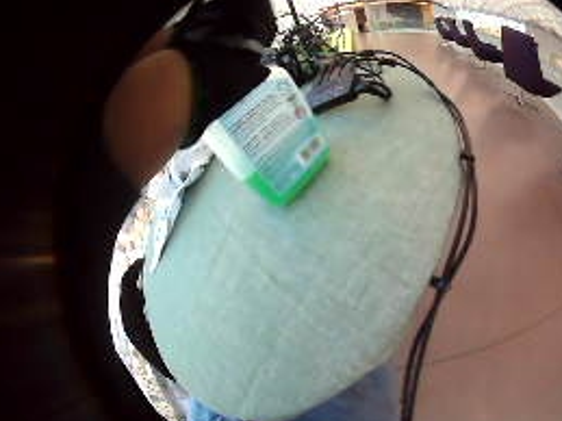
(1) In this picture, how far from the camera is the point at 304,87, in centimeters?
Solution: 34.5
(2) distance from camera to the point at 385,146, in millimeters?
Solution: 149
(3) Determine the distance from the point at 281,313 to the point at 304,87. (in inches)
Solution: 16.4
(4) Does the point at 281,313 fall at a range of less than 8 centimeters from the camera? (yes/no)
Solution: No
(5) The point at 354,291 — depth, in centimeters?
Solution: 10.7
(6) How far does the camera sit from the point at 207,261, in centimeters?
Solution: 21.2
